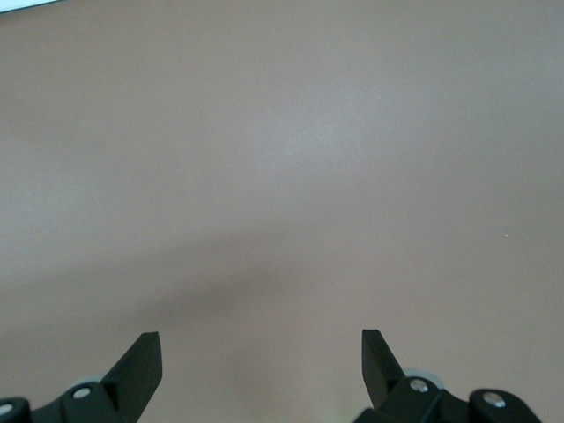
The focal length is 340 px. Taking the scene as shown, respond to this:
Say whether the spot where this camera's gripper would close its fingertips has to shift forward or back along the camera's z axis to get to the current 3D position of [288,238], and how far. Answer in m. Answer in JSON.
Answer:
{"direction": "forward", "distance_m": 0.467}

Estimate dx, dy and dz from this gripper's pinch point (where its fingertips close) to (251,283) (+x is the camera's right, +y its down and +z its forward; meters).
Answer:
(-0.050, 0.072, 0.476)

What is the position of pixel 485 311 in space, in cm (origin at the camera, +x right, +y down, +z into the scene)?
(38.6, 19.0, 65.0)

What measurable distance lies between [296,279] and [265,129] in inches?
11.06

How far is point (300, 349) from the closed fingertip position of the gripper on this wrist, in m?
0.532

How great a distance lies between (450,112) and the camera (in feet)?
2.000

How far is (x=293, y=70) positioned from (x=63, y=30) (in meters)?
0.403

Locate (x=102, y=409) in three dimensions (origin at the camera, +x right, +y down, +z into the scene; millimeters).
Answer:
(-52, 56, 97)

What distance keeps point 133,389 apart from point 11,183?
2.171ft

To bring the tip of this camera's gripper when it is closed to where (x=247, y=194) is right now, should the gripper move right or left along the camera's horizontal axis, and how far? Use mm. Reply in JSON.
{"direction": "left", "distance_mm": 57}

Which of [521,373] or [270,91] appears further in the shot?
[521,373]

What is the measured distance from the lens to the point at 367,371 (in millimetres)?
145

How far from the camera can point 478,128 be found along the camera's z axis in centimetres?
61.3

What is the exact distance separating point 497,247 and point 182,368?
2.108 feet

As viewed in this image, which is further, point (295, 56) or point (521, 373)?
point (521, 373)

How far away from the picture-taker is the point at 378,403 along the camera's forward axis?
0.295ft

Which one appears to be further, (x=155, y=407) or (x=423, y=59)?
(x=155, y=407)

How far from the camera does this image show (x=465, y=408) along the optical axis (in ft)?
0.329

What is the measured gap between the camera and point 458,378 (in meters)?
0.664

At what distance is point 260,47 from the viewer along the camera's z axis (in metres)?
0.594

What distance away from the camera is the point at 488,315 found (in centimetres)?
65.1

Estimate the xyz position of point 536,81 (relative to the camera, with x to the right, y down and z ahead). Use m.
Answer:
(0.452, -0.236, 0.606)

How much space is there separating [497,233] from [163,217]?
2.040ft

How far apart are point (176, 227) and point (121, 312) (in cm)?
19.6

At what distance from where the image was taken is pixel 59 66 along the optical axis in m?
0.591
